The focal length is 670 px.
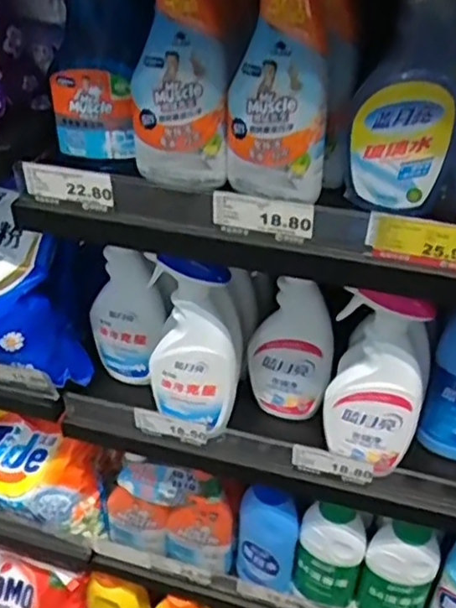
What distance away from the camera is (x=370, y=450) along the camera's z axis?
72.9cm

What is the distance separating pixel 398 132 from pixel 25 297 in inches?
17.45

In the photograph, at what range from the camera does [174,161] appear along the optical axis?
0.662 m

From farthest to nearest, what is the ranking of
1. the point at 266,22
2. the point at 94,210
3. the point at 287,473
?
the point at 287,473 → the point at 94,210 → the point at 266,22

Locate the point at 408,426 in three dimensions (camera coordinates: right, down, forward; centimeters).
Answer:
(19.1, 13.0, 70.6)

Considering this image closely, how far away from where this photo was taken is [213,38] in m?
0.594

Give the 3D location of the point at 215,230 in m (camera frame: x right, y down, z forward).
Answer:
(-0.011, -0.067, 0.612)

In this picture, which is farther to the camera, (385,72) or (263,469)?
(263,469)

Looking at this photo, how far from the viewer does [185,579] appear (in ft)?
3.228

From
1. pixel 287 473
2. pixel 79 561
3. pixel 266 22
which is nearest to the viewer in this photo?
pixel 266 22

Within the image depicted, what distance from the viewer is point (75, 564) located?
3.463ft

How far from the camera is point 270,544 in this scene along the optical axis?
89.4 cm

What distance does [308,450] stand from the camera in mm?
752

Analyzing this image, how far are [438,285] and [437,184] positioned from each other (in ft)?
0.357

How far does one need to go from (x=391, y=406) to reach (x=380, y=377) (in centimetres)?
4.0

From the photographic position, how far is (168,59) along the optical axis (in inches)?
23.84

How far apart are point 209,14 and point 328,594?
2.432ft

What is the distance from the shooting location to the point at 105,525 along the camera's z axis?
39.92 inches

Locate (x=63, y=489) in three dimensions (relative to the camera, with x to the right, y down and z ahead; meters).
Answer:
(-0.237, 0.267, 0.968)

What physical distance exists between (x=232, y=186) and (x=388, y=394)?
26.4 centimetres

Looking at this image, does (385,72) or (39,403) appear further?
(39,403)

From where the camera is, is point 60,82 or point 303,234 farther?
point 60,82

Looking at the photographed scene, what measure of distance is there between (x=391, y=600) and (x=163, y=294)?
50.6 cm
